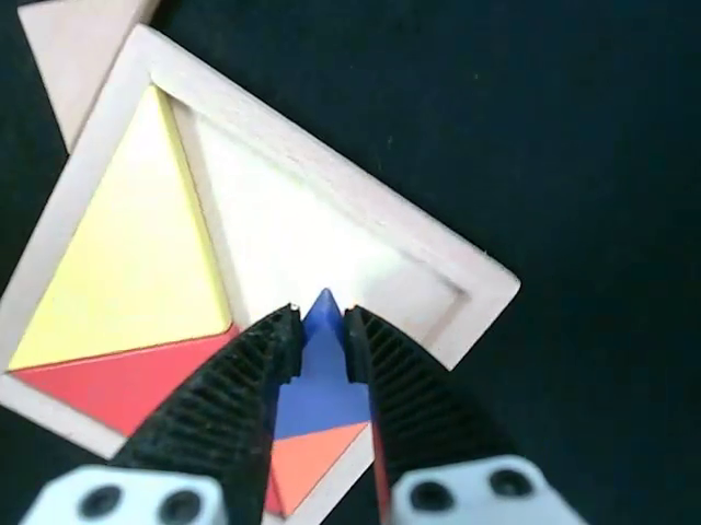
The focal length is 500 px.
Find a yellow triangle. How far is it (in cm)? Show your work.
Location: (131, 263)
Edge pixels: (79, 226), (227, 300)
Span in the image = √((227 − 79)² + (300 − 226)²) = 165 px
Actual span ≈ 4.8 cm
Distance = focal length × actual span ÷ span in the image = 500 × 4.8 ÷ 165 = 14.5 cm
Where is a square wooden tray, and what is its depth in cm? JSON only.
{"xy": [329, 165], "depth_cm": 14.2}
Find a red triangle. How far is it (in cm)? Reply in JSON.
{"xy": [122, 384], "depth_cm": 16.0}
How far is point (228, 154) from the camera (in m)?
0.142
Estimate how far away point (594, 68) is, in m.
0.140
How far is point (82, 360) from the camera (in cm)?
15.7
